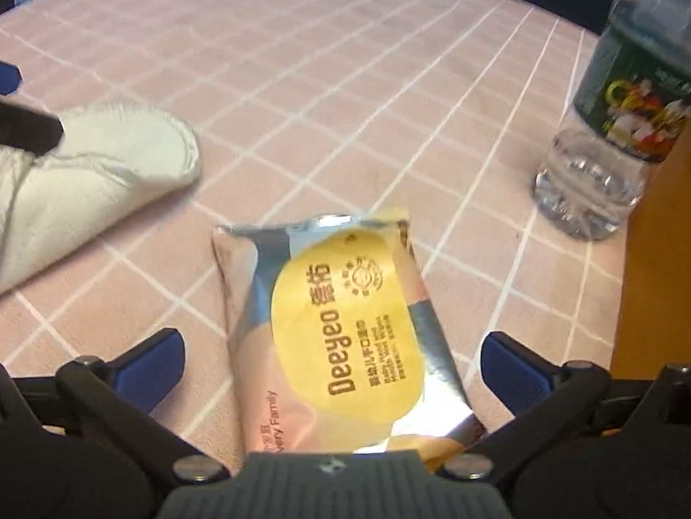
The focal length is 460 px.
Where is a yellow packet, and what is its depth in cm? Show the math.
Pixel: (339, 355)
Edge pixels: (231, 361), (441, 330)
Size in the image = sqrt((441 - 231)**2 + (361 - 330)**2) = 212 px
Physical size ~ 7.4 cm
Depth = focal length * physical size / size in the image = 460 * 7.4 / 212 = 16.1 cm
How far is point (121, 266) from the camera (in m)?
0.192
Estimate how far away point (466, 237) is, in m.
0.231
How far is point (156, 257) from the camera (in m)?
0.199
